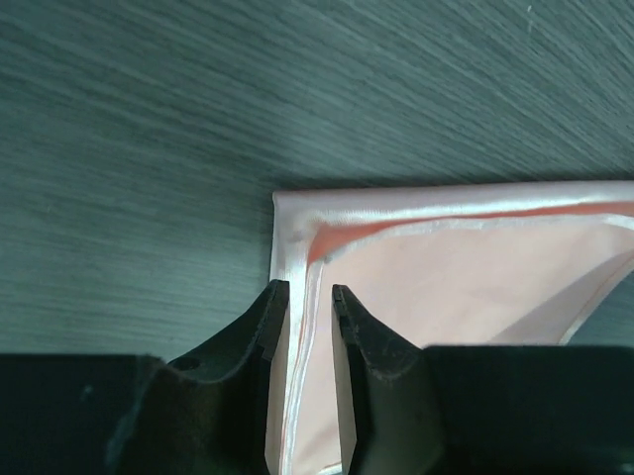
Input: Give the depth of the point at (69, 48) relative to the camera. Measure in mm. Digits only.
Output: 107
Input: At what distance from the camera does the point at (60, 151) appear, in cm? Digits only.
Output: 12.0
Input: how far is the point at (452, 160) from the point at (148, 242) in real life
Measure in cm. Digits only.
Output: 13.1
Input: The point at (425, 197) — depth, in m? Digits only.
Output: 0.171
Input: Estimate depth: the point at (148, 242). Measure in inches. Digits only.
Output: 5.8
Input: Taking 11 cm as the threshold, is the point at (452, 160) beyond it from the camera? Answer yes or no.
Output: Yes.
